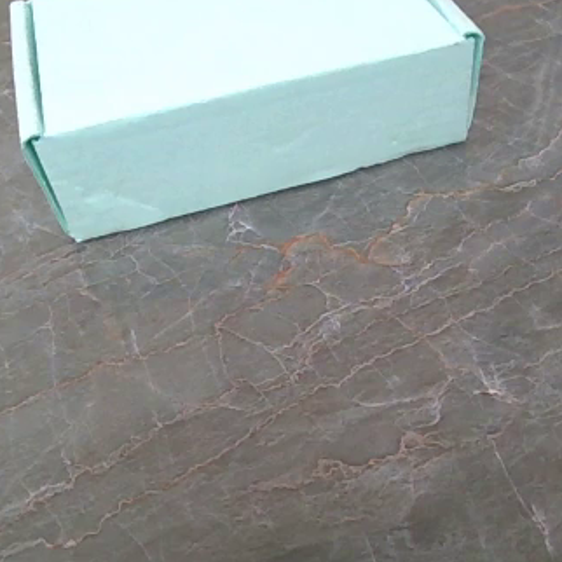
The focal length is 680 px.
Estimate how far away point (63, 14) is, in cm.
25.8
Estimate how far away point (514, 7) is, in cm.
32.0
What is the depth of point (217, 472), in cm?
17.9
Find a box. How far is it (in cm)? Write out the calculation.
Pixel: (187, 88)
Endpoints: (19, 127), (472, 24)
Size in the image = √((472 − 19)² + (127 − 24)²) = 465 px
Physical size ≈ 15.2 cm
Distance from the camera = focal length × physical size ÷ size in the image = 680 × 15.2 ÷ 465 = 22.2 cm
